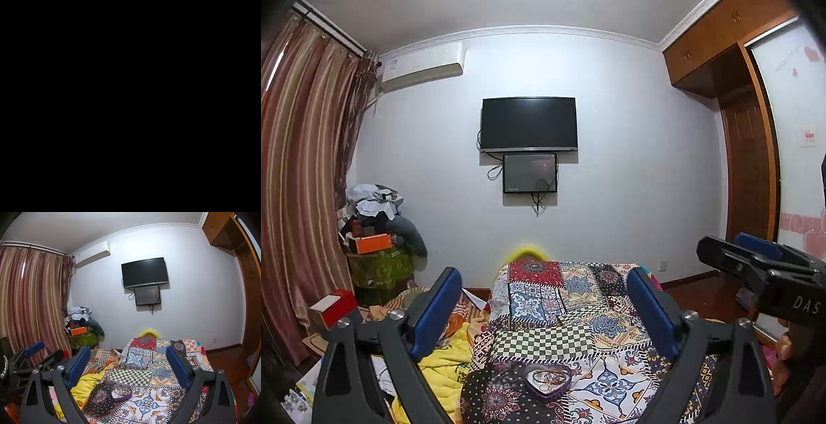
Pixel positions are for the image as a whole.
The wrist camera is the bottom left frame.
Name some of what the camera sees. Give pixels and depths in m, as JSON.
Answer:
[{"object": "patchwork quilt", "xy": [156, 368], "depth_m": 0.571}]

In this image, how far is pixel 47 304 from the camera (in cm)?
144.9

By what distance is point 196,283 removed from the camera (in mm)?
1279

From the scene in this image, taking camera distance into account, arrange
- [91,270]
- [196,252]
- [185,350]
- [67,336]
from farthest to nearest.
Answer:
[91,270] → [67,336] → [196,252] → [185,350]

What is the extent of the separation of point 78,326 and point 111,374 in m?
1.300

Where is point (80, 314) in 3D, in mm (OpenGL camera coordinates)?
(-841, 97, -1681)

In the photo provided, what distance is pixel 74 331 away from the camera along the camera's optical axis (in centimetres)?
150.9

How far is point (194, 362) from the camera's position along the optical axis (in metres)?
0.622

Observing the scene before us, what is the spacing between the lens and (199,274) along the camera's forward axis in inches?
48.12

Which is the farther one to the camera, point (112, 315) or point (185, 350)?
point (112, 315)

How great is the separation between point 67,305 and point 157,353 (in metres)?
2.138

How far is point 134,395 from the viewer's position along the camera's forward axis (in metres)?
0.383

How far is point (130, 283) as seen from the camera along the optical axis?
1.565 m

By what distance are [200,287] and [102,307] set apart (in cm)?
179.0

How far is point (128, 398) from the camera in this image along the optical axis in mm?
355

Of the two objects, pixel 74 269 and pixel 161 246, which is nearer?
pixel 161 246

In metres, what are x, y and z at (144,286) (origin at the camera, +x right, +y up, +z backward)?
(0.263, 0.517, -1.509)

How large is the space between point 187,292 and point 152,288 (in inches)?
22.88
